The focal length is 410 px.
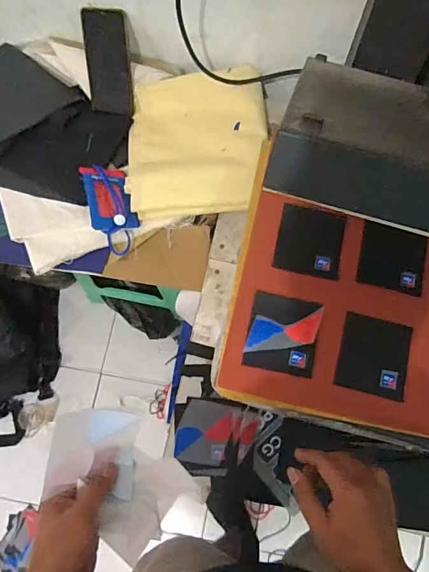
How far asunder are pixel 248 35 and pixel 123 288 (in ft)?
2.41

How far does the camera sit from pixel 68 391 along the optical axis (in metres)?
1.27

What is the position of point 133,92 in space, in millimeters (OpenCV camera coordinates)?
(-148, -355, 791)

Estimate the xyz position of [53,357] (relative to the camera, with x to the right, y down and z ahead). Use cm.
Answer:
(-50.1, 22.9, 129.5)

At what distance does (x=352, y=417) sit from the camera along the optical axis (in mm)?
509

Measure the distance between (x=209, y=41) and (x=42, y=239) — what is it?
1.472 feet

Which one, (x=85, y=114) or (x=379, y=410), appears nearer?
(x=379, y=410)

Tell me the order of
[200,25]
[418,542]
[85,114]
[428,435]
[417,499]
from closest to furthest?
[428,435] < [417,499] < [200,25] < [85,114] < [418,542]

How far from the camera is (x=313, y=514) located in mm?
393

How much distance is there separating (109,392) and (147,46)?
3.013 feet

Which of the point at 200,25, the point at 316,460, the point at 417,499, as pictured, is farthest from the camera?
the point at 200,25

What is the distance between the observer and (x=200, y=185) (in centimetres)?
68.3

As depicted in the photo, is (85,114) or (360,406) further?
(85,114)

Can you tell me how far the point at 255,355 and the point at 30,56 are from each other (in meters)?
0.75

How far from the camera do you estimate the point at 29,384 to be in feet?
4.08

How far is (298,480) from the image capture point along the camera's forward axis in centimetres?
42.0

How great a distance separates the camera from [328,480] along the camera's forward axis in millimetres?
397

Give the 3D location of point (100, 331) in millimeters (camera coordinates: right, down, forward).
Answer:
(-357, 147, 1299)

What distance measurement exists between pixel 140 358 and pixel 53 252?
62.3 cm

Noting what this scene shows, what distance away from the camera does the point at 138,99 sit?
792 millimetres

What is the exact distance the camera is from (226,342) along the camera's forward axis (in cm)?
53.0

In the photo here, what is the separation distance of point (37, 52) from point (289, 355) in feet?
2.52

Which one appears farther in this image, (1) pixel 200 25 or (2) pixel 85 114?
(2) pixel 85 114
